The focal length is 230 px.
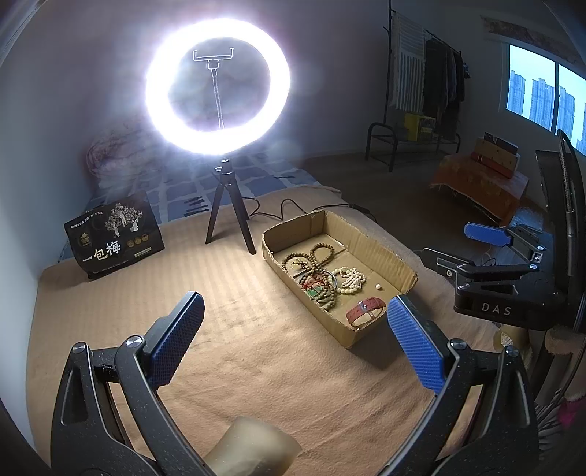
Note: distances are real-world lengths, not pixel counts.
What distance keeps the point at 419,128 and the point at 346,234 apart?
1968 millimetres

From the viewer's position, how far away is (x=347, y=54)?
1434mm

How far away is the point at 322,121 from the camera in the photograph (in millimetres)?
1770

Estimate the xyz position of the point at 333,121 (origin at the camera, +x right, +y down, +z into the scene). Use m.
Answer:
(0.344, -0.965, 1.804)

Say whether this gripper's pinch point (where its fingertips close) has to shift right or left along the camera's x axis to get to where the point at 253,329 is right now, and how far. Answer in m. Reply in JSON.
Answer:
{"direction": "left", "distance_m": 0.064}

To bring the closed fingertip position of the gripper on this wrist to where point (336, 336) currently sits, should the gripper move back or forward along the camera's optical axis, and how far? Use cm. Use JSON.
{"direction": "forward", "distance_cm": 17.4}

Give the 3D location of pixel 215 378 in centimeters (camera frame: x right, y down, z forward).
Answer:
(-11.1, 20.8, 25.7)

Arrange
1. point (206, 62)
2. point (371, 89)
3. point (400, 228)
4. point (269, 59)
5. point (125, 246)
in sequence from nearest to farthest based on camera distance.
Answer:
point (206, 62) < point (269, 59) < point (125, 246) < point (400, 228) < point (371, 89)

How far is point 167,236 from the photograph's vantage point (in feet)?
1.705

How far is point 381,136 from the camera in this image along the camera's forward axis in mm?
1795

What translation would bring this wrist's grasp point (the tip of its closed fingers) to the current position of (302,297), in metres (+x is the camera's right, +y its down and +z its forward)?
(0.013, 0.069, 0.213)

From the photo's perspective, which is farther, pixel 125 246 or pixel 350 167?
pixel 350 167

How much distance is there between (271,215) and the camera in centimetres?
57.2

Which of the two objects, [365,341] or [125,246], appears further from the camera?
[125,246]

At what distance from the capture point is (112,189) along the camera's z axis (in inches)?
32.34

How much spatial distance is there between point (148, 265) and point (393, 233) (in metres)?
1.045

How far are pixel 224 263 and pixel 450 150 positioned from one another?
319.7 cm

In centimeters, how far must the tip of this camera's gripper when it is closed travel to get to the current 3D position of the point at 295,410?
21.9

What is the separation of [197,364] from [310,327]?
18.7cm

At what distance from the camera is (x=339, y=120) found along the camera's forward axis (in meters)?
1.816

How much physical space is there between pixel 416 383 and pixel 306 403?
0.541 ft

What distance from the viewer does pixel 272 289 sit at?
39.7 centimetres

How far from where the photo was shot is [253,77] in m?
0.329

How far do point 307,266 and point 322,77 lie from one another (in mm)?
1722

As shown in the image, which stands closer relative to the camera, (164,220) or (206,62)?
(206,62)

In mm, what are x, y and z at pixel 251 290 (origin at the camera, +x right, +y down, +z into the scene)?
(-77, 106, 395)

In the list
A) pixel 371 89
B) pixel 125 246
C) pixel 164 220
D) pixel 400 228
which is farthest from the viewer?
pixel 371 89
